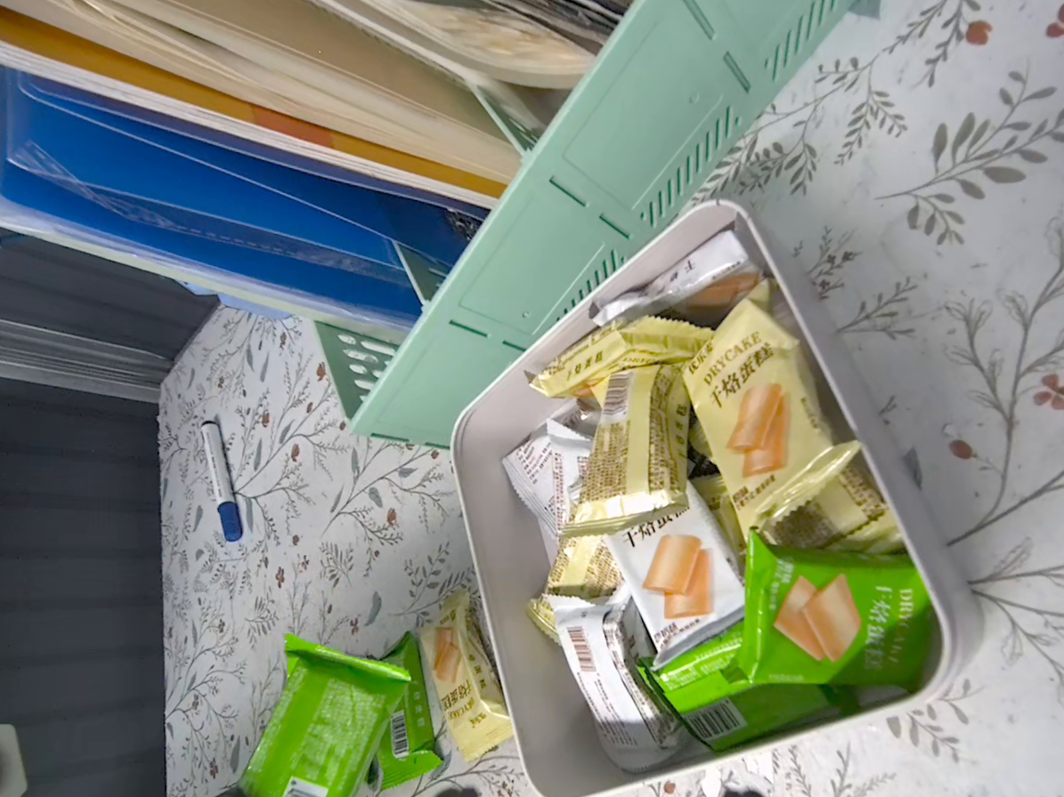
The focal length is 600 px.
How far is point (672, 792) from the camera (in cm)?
28.3
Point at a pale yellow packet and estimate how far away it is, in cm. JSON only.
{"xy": [650, 341], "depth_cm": 24.9}
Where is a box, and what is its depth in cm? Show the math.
Location: (572, 774)
Endpoints: (563, 319), (780, 743)
Apparent size = sqrt((780 - 563)**2 + (743 - 319)**2) = 476 px
Real size ~ 19.6 cm
Depth = focal length * real size / apparent size = 600 * 19.6 / 476 = 24.7 cm
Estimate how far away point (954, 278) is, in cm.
23.3
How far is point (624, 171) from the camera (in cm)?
28.0
